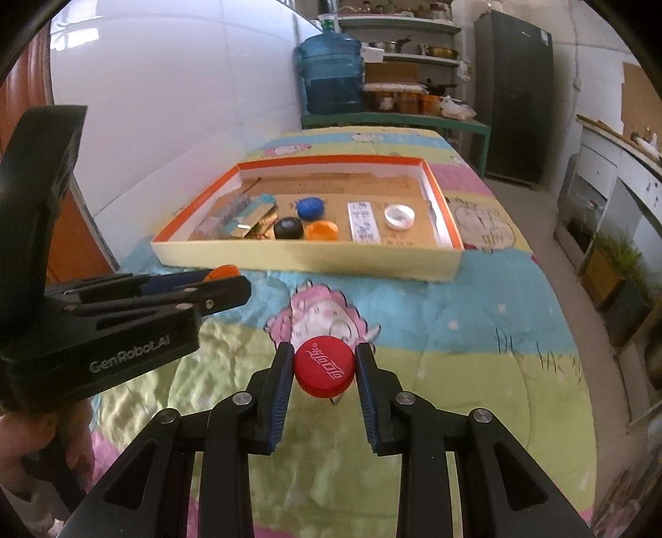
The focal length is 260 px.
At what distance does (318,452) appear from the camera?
11.4 centimetres

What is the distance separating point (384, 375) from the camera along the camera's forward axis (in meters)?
0.091

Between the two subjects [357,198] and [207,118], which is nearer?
[357,198]

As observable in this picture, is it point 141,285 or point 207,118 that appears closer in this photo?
point 141,285

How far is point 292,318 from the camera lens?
181 millimetres

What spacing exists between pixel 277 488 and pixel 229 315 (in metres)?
0.131

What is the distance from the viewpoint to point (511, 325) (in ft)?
0.508

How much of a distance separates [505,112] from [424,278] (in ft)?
6.723

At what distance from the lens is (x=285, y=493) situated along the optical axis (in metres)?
0.097

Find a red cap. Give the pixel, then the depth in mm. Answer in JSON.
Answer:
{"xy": [324, 367], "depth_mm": 110}

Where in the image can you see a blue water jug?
[331,75]

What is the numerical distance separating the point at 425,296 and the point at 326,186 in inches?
8.55

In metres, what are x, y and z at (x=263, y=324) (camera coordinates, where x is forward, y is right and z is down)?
(0.179, -0.046, 0.030)

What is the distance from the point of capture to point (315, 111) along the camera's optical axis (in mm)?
923

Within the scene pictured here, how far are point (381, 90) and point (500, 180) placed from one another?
1427 millimetres

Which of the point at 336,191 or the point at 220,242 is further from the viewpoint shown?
the point at 336,191

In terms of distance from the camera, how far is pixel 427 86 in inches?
58.14

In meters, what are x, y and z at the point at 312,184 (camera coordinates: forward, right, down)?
(0.340, -0.020, -0.138)

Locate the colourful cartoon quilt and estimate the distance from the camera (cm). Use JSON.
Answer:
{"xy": [476, 344], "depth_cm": 15.0}

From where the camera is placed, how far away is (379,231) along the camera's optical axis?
9.66 inches
